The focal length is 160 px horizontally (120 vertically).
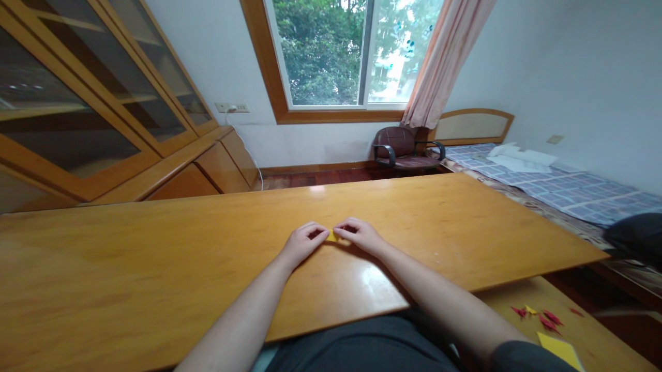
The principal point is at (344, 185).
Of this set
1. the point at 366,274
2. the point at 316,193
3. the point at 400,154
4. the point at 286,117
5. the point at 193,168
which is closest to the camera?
the point at 366,274

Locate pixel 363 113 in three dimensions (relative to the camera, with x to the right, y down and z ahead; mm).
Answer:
(193, -962, 1620)

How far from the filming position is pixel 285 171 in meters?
2.004

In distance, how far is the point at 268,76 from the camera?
49.45 inches

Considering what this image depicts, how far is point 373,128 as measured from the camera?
1.816 m

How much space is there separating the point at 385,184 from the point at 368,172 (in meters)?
1.337

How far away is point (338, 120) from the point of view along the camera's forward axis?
1.667 m

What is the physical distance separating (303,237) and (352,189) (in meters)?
0.344

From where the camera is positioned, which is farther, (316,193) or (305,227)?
(316,193)

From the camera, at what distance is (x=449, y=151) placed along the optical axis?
1727 millimetres

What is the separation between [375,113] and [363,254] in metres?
1.730

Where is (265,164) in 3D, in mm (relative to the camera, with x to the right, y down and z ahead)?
(-937, -334, 1915)

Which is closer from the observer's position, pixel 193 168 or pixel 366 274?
pixel 366 274

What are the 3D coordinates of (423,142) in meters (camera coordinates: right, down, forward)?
(0.886, -0.644, 1.807)

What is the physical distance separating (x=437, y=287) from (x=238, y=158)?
5.522 ft

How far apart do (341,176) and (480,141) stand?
1.808m

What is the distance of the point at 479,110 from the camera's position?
65.56 inches

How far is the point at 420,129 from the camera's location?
1.750 metres

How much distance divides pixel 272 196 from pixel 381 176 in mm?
1559

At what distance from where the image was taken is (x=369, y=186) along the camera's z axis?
67.7cm

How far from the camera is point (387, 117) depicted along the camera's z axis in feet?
5.549

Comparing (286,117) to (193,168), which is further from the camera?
(286,117)

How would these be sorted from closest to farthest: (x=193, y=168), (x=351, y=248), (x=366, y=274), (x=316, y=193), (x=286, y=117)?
1. (x=366, y=274)
2. (x=351, y=248)
3. (x=316, y=193)
4. (x=193, y=168)
5. (x=286, y=117)
